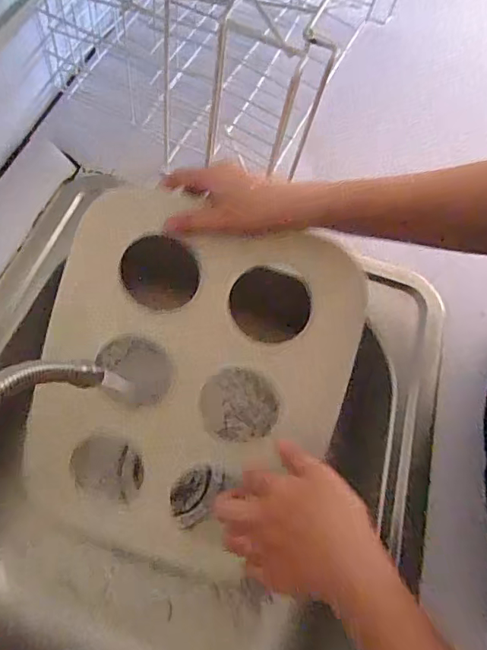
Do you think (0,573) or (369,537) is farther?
(0,573)

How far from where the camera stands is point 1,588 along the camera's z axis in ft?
1.482

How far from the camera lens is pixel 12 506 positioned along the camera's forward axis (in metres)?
0.477

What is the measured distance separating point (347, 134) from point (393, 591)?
3.570 ft

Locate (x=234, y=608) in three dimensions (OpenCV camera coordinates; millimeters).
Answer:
(-15, 263, 511)

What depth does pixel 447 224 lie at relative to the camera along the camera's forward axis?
0.399 m

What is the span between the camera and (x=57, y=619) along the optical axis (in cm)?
46.3

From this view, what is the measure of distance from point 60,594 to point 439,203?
482mm

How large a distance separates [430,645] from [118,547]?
0.293 m

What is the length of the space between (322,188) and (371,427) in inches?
8.59

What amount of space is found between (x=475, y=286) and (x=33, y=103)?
0.530 m

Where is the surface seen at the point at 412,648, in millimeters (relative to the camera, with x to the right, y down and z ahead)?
(101, 196, 351)

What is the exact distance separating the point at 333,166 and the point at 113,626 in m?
1.081

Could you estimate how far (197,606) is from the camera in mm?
506

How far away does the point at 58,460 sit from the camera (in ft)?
1.660

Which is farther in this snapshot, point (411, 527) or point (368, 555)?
point (411, 527)

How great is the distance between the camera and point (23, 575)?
0.466 meters

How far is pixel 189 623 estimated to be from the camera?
0.497 meters

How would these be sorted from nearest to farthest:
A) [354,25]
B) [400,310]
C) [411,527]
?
[411,527]
[400,310]
[354,25]

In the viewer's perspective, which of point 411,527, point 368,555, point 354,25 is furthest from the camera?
point 354,25

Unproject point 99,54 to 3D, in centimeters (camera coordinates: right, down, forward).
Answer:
(-17.6, -33.1, 52.8)

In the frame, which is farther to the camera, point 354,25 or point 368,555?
point 354,25

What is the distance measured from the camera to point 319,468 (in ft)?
1.332
